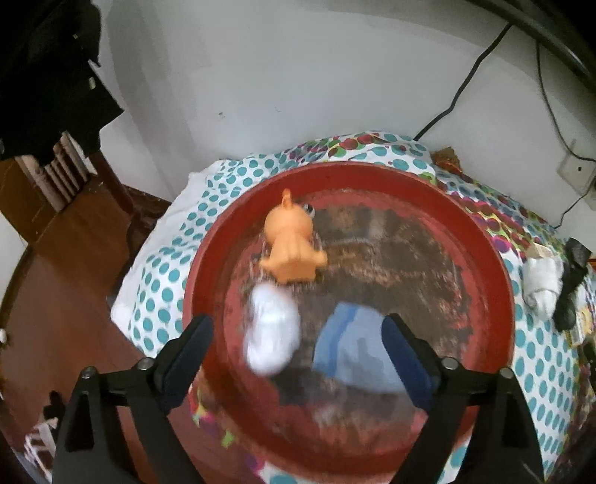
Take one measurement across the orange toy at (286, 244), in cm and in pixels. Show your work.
True size: about 7.1 cm
Edge pixels: (271, 209), (302, 280)
Size in the image = sqrt((302 - 271)^2 + (280 - 209)^2) = 77 px
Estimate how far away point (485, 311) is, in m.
0.19
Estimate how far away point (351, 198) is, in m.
0.28
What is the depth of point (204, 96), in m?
0.44
